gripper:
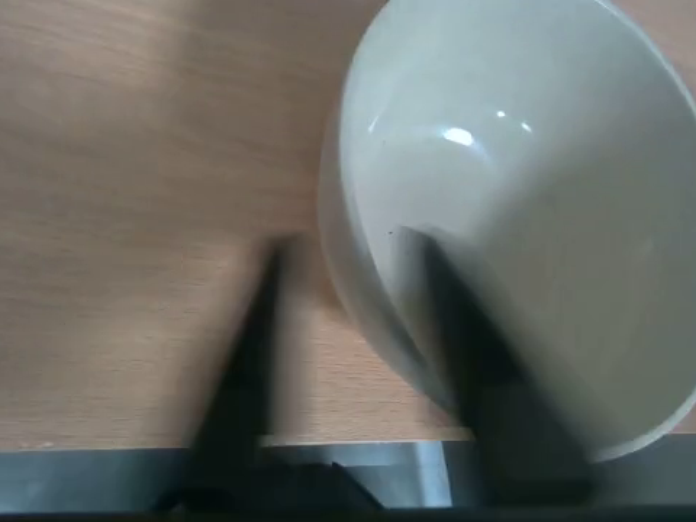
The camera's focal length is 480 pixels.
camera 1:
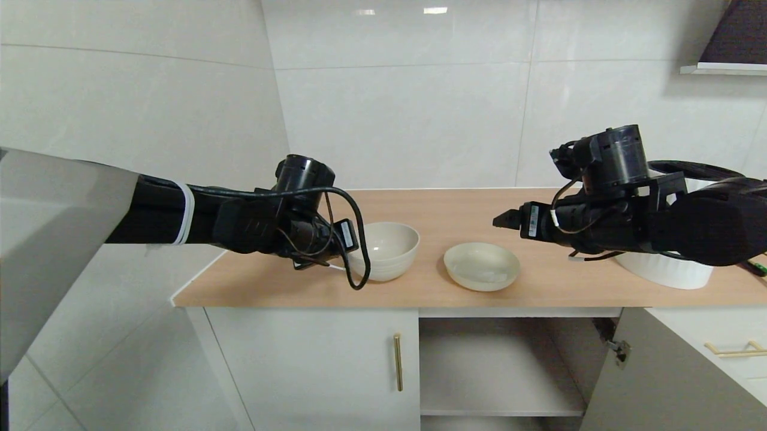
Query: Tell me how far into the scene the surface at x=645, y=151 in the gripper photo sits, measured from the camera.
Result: approx. 15.3 centimetres
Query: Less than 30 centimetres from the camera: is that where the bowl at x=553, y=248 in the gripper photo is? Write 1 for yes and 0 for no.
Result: 1
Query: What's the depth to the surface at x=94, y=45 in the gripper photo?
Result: approx. 15.3 centimetres
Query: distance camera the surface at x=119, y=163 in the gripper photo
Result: approx. 15.3 centimetres
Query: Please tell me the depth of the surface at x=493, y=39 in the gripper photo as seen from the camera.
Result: approx. 14.0 centimetres
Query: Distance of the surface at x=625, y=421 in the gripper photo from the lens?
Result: approx. 12.2 centimetres
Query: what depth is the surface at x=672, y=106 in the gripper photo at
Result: approx. 14.6 centimetres
